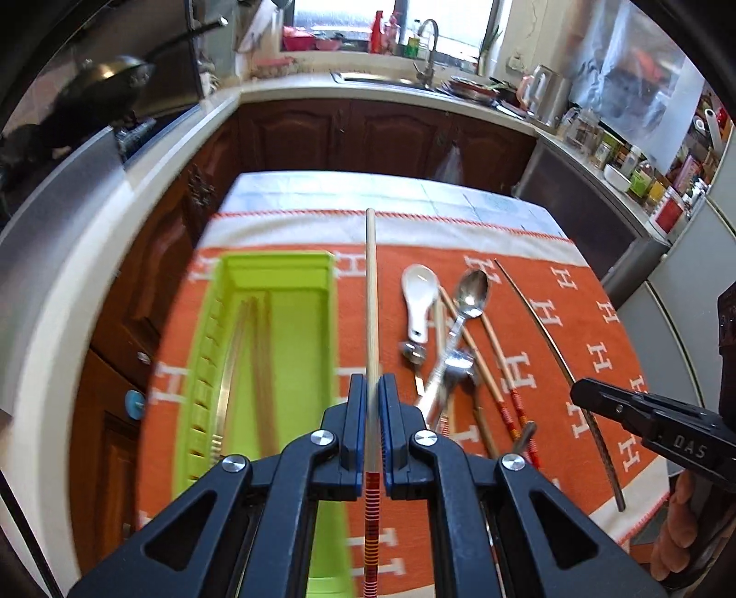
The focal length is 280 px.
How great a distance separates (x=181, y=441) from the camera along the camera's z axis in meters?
0.153

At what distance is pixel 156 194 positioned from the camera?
11.11 inches

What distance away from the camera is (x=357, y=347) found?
0.267 meters

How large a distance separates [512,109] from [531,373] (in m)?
1.285

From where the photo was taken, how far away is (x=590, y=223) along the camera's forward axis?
0.657 m

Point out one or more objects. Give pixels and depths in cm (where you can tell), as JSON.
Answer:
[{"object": "green tray", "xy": [281, 262], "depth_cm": 27.1}, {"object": "wooden chopstick", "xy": [371, 299]}, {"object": "orange cloth", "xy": [575, 322], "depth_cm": 32.8}, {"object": "metal spoon", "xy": [472, 295], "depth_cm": 30.7}, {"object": "white ceramic spoon", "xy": [419, 295], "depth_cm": 30.4}]

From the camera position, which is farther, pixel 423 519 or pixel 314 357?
pixel 314 357

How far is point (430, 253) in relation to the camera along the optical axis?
1.183 feet

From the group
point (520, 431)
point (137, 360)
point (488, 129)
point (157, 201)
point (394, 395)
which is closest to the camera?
point (394, 395)

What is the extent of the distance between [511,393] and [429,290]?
0.143 m

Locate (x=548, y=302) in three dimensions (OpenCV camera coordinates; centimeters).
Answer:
(25.7, -1.4, 34.1)

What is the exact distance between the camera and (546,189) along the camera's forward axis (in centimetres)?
82.7

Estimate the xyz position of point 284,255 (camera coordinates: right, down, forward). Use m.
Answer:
(-0.081, -0.056, 0.267)

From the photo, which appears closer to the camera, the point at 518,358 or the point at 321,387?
the point at 321,387

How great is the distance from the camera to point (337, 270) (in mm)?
321

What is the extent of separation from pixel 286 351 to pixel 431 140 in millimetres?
912

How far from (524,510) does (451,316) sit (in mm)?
269

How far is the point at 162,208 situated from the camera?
1.083 ft
